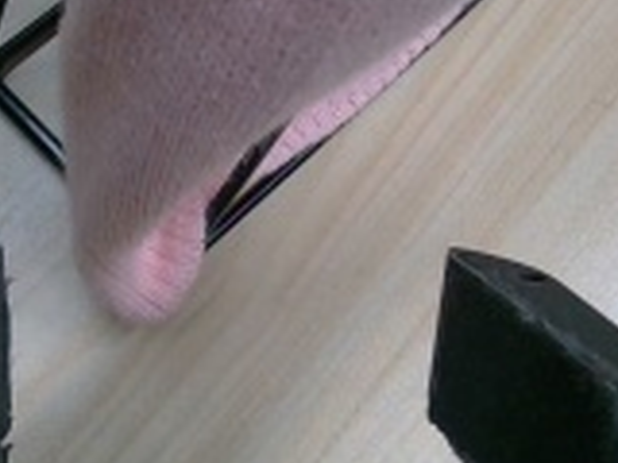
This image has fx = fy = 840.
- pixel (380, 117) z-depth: 0.20 metres.
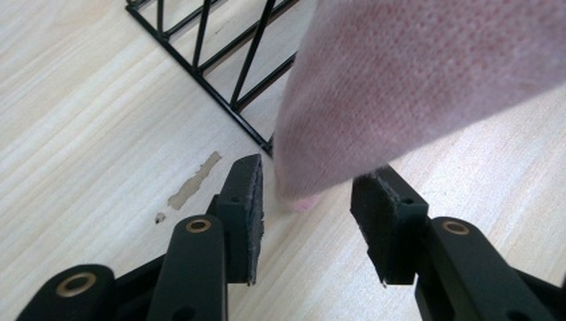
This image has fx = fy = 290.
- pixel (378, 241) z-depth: 0.08 metres.
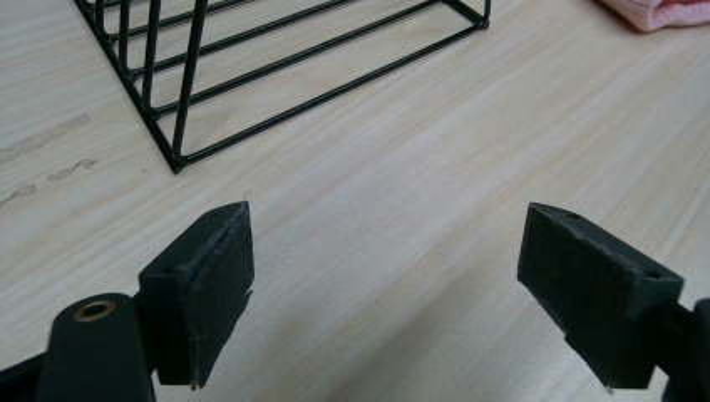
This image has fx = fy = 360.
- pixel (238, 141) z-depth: 0.16 metres.
